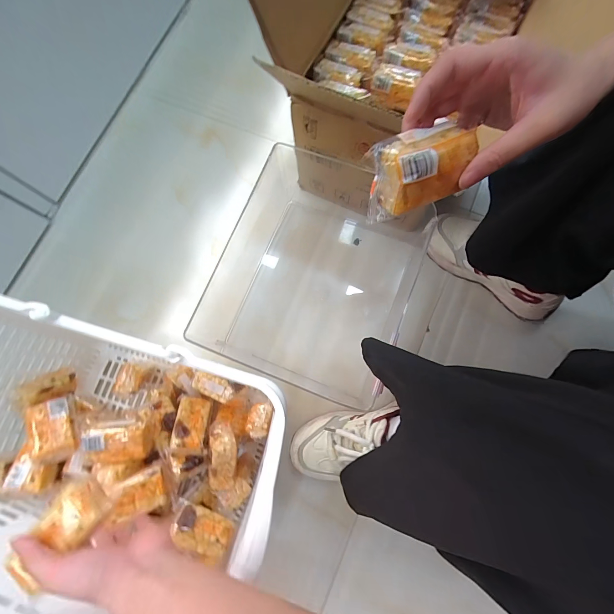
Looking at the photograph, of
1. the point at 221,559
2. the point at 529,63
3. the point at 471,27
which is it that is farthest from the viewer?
the point at 471,27

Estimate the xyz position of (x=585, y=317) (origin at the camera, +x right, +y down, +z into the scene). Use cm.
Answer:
(47.1, 1.8, 50.1)

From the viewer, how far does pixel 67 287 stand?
0.68 metres

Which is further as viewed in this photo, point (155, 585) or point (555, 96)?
point (155, 585)

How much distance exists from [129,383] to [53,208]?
1.449ft

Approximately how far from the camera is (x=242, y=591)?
0.701ft

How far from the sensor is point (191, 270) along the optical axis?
2.755ft

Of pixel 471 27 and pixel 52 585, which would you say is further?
pixel 471 27

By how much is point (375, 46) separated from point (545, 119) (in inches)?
14.26

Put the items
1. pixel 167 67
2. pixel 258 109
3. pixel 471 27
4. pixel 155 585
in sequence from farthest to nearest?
1. pixel 258 109
2. pixel 167 67
3. pixel 471 27
4. pixel 155 585

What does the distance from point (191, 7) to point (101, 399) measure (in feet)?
2.22

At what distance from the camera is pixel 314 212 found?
591mm

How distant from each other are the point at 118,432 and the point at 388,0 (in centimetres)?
75.6

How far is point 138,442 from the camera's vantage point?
0.41m

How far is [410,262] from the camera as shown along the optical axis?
547 mm

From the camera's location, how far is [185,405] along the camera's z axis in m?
0.44

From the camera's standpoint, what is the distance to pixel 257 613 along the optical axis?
0.20 meters

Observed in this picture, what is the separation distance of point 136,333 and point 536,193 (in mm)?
875

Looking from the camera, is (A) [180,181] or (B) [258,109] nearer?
(A) [180,181]

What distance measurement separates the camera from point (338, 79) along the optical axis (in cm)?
45.2

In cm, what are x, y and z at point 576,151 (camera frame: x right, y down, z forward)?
(24.0, -13.9, 26.4)

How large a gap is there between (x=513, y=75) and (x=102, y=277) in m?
0.83

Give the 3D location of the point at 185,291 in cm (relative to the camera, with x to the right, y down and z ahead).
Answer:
(-34.9, -4.5, 84.6)
